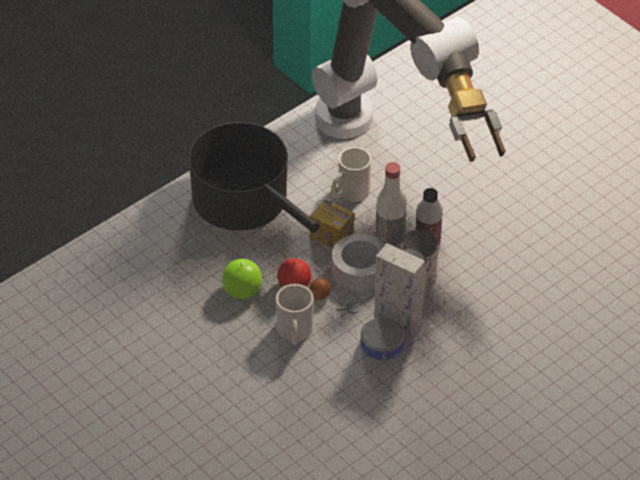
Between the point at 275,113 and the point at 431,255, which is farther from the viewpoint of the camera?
the point at 275,113

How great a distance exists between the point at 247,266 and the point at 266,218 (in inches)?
7.49

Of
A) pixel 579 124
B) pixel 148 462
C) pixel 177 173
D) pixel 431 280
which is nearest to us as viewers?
pixel 148 462

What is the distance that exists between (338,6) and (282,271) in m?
1.754

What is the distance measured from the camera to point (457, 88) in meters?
4.416

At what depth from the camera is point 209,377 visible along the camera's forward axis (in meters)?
4.344

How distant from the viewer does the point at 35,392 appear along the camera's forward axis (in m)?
4.317

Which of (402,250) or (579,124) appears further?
(579,124)

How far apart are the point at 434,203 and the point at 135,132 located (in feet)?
5.920

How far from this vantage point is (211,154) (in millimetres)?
4687

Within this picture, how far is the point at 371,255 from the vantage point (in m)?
4.542

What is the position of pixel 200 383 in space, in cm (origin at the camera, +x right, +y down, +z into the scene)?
(-22.7, 27.3, 433.3)

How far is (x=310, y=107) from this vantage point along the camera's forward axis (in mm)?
4848

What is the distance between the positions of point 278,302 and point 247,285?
10.0 centimetres

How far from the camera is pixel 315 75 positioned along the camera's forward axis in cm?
472.8

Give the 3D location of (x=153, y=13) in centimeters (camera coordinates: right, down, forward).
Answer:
(-47.1, -64.0, 644.1)

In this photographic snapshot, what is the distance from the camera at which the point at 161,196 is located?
466.8 centimetres
